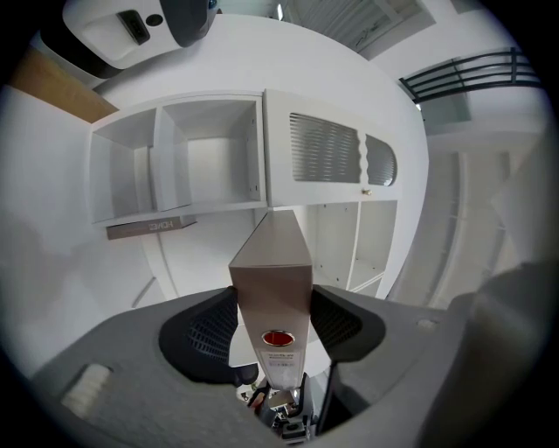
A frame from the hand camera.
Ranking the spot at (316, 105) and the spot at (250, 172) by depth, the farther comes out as the spot at (250, 172).
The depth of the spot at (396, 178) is 48 cm.
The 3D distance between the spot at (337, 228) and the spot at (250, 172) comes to 42 cm.
